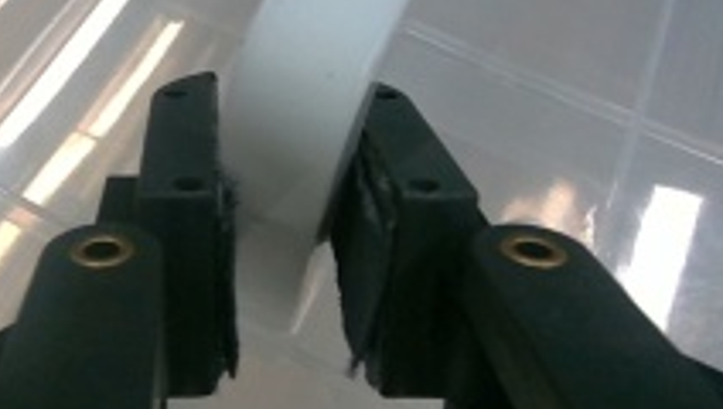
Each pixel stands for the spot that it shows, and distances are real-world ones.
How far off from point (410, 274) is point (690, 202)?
29.6 cm

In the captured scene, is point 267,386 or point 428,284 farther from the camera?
point 267,386

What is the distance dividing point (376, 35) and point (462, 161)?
0.25 m

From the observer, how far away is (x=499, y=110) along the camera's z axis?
0.35 m

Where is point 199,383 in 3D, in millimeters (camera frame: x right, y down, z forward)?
(-19, 21, 87)

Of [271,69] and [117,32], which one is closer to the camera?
[271,69]

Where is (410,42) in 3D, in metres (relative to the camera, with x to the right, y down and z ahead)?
(0.022, -0.077, 0.358)

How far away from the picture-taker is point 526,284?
76mm

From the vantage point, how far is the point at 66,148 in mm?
296

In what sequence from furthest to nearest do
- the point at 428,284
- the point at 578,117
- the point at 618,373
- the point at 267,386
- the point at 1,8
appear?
the point at 578,117 → the point at 1,8 → the point at 267,386 → the point at 428,284 → the point at 618,373

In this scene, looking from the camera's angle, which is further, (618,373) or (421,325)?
(421,325)

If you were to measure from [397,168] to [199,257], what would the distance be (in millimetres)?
25

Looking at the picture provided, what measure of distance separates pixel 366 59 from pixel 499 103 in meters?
0.27

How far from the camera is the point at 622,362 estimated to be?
6.6cm

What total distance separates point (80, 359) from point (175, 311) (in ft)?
0.08

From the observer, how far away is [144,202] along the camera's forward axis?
0.08 meters

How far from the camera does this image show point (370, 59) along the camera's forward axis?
9.1 cm

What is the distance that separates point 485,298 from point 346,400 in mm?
213

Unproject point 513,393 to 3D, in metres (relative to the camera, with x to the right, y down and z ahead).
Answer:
(0.013, 0.017, 0.071)

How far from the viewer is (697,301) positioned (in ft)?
1.09

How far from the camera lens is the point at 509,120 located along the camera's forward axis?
13.79 inches

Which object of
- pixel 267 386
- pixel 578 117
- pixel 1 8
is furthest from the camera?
pixel 578 117

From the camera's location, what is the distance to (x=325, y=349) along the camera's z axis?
0.29m
